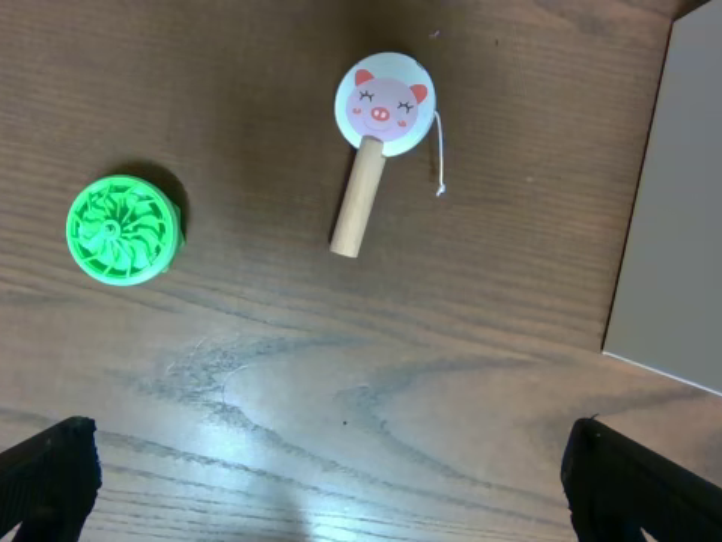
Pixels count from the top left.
Bucketing x into two bins where bin 0 is the right half, which does the green toy fall in, column 1 or column 0?
column 1

If this photo were cut into a left photo and a right photo, which one, left or right, would the green toy mostly be missing from?
right

